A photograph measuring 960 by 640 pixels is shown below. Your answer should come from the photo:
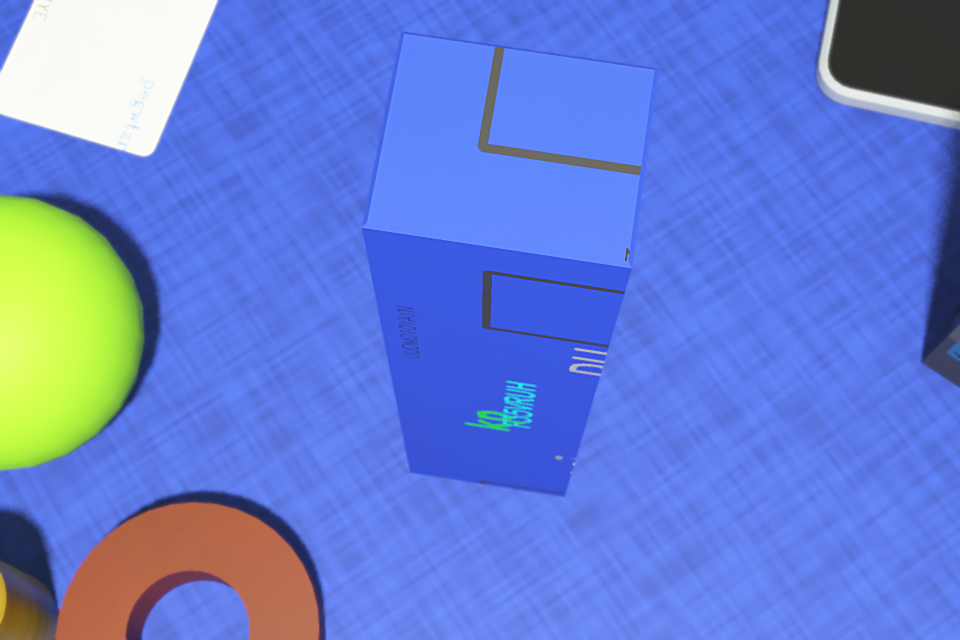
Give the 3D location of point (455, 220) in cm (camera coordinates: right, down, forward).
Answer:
(-0.4, -1.6, 23.5)

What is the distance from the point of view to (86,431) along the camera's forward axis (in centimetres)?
38.1

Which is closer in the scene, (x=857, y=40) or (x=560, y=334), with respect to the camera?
(x=560, y=334)

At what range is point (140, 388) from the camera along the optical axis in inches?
16.51

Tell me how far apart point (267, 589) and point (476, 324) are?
0.14m

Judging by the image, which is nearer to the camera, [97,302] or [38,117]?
[97,302]

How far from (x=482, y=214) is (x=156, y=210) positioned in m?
0.22

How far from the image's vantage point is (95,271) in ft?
1.23

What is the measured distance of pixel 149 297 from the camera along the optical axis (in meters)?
0.43

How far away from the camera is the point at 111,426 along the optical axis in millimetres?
416

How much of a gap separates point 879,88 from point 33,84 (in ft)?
0.84

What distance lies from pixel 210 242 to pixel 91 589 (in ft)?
0.36

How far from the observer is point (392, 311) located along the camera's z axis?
0.28m

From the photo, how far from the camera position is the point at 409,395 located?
0.33m

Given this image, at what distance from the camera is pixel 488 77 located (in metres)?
0.24

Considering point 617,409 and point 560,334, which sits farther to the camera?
point 617,409

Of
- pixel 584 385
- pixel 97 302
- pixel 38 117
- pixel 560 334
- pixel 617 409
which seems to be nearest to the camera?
pixel 560 334

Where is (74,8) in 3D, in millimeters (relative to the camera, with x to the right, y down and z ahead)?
(-127, -97, 457)

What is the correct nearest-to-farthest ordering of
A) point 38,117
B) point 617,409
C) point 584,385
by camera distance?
1. point 584,385
2. point 617,409
3. point 38,117

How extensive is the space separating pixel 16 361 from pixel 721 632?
0.650 ft

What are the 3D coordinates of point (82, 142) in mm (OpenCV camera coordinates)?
(-120, -54, 443)

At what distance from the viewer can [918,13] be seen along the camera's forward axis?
44.9 cm
